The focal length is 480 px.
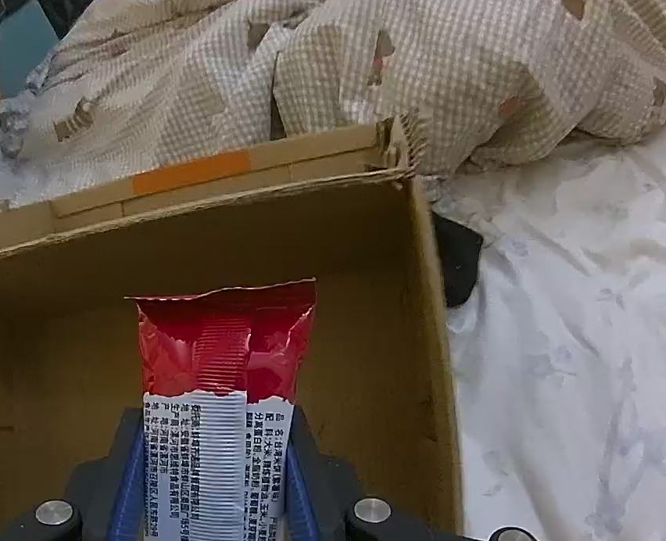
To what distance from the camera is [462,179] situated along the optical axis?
39.7cm

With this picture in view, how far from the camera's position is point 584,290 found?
29.9cm

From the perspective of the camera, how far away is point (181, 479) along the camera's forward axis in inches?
3.60

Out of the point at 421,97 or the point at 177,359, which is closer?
the point at 177,359

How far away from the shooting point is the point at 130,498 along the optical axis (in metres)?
0.077

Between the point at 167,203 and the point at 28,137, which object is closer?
the point at 167,203

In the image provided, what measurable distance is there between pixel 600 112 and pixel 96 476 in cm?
42.6

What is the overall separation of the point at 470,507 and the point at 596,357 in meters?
0.119

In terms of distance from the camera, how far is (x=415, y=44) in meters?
0.345

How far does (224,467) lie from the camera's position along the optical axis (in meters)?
0.094

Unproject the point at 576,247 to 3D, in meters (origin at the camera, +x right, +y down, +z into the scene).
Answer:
(0.183, -0.019, 0.325)

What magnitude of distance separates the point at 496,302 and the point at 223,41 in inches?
14.08

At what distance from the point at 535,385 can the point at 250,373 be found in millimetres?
220

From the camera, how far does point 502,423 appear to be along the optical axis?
0.843 ft

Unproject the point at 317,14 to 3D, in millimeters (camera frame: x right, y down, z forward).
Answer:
(-2, -233, 398)

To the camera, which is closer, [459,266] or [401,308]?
[401,308]

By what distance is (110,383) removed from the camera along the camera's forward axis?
26.8cm

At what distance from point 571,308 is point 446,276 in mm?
89

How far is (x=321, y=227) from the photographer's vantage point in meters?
0.210

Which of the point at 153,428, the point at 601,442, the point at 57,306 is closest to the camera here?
the point at 153,428

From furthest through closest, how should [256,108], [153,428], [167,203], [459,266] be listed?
1. [256,108]
2. [167,203]
3. [459,266]
4. [153,428]

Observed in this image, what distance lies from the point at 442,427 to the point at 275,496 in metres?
0.089

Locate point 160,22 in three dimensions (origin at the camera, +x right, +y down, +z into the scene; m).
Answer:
(-0.202, -0.324, 0.532)
